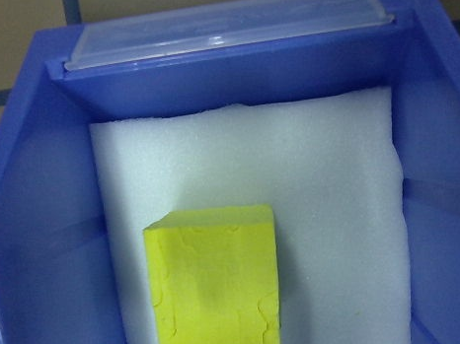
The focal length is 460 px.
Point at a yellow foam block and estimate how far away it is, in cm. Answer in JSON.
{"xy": [211, 256], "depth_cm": 20.5}
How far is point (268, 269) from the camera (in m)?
0.204
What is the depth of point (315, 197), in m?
0.259
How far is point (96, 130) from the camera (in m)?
0.259
